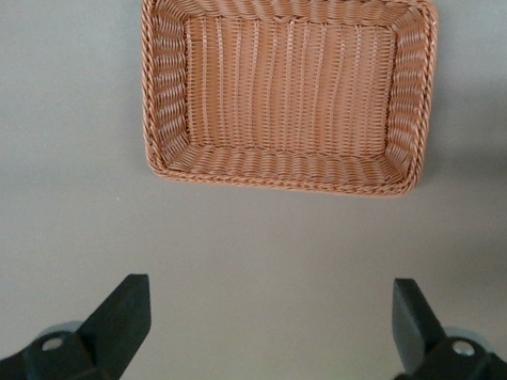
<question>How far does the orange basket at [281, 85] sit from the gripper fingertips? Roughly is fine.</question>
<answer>Approximately 409 millimetres.</answer>
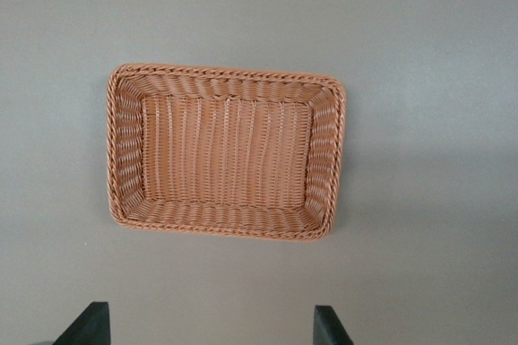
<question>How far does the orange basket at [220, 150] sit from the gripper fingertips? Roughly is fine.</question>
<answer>Approximately 424 millimetres.</answer>
